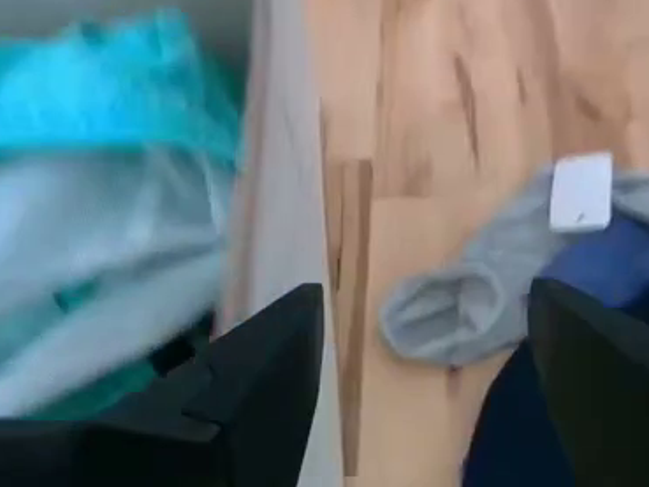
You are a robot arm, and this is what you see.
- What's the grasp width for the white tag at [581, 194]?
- 0.034 metres
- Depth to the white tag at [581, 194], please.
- 0.337 metres
